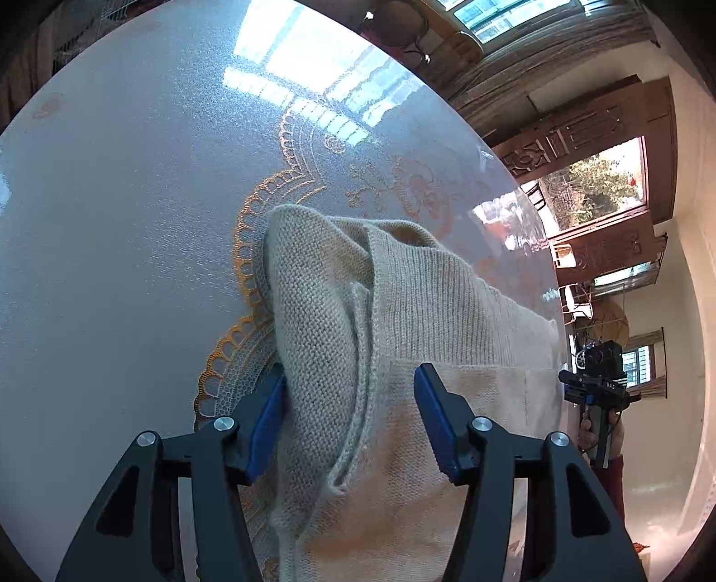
### Estimate depth: point [175, 148]. In inches, please. Just the number.
4.3

### depth check: the round table seen at [130, 222] beyond the beige knitted sweater seen at [402, 313]? Write 1 for yes and 0 for no.
0

### Who's farther from the camera here, point [453, 448] or point [458, 398]?
point [458, 398]

### What distance is point [300, 176] from the camera at, in inches? Just the number.
6.2

### is point [362, 137] closer than 5.4 inches to the camera
Write 1 for yes and 0 for no.
0

### Does point [134, 330] appear closer to the camera than point [392, 285] in this picture? Write 1 for yes and 0 for no.
1

### Please give distance of the beige knitted sweater seen at [402, 313] from the round table seen at [130, 222]. In inches, please. Just the number.
5.6

